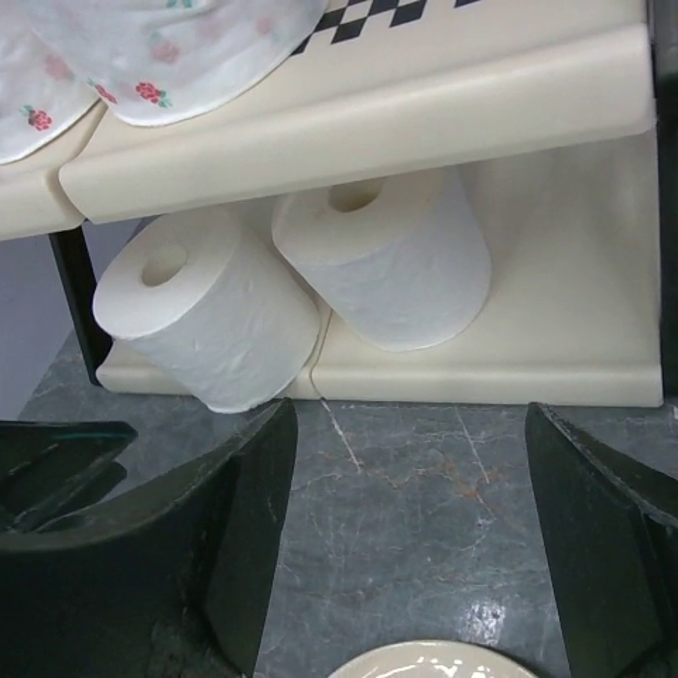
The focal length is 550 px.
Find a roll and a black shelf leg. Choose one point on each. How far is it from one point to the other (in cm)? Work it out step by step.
Roll: at (394, 253), depth ~ 31.3 cm
Black shelf leg: at (74, 278), depth ~ 41.3 cm
Difference in the image plane ~ 24.6 cm
Depth difference = 41.3 - 31.3 = 10.0 cm
Distance = sqrt(difference in the image plane**2 + depth difference**2) = sqrt(24.6**2 + 10.0**2) = 26.6 cm
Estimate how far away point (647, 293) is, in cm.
32.7
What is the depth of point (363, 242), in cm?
30.5
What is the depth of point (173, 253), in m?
0.36
